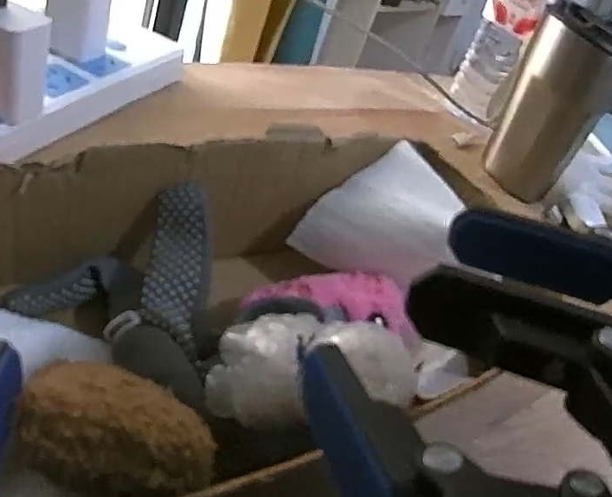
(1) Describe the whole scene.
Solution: A cardboard box on a wooden surface holds a mix of items, including a fuzzy brown object, something bright pink, a clear bumpy plastic bundle and a dark grey dotted strap-like item. Behind it are a metal tumbler, a clear bottle and a white power strip. Black and blue gripper parts reach in from the edges.
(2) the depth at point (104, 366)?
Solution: It's 0.134 m away.
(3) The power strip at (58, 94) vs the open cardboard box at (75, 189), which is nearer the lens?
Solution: The closer one is the open cardboard box.
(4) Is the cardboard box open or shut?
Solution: Open
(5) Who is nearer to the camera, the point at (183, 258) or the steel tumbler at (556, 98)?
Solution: Closer: the point at (183, 258)
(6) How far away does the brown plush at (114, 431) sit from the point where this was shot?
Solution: Roughly 0.114 m.
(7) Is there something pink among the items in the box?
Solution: Yes, there is a bright pink item in the box.
